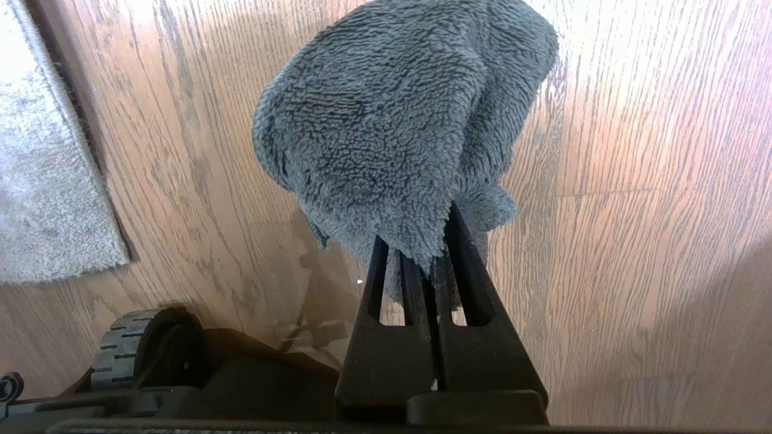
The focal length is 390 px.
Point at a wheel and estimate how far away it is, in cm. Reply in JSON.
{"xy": [137, 350], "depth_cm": 43.1}
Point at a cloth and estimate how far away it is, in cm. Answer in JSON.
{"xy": [60, 234], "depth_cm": 47.0}
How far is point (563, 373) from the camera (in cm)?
57.0
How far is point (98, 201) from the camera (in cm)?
46.5
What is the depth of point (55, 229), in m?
0.47
